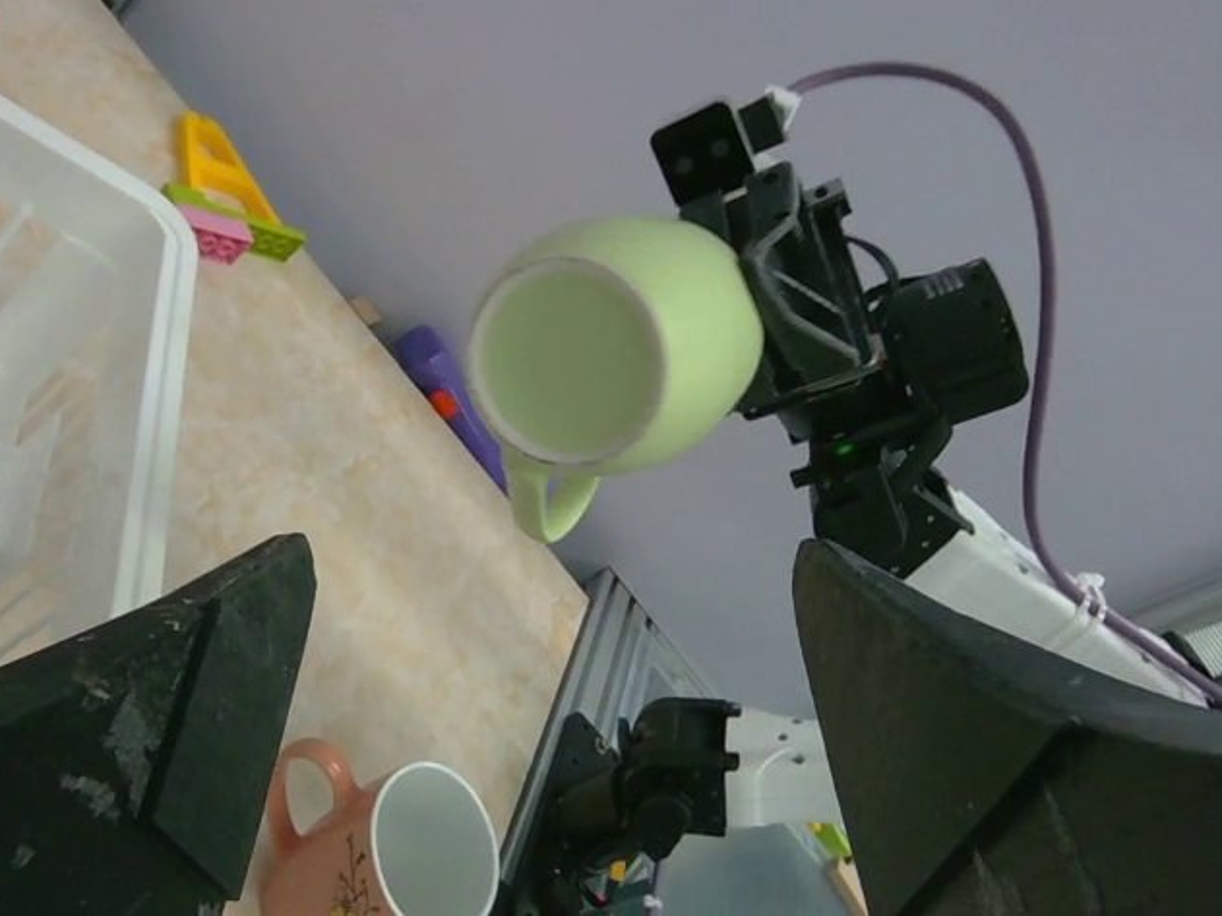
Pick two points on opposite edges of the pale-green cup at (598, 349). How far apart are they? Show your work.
Physical size ≈ 6.8 cm
Endpoints: (529, 248), (673, 457)
Apparent size = √((673 − 529)² + (457 − 248)²) = 254 px
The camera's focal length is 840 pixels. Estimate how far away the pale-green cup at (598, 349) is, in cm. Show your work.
Depth = focal length × physical size / apparent size = 840 × 6.8 / 254 = 22.5 cm
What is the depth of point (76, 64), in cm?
64.4
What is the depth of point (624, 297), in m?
0.209
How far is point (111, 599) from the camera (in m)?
0.283
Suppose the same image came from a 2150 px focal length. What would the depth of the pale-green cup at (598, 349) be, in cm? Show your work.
Depth = focal length × physical size / apparent size = 2150 × 6.8 / 254 = 57.6 cm
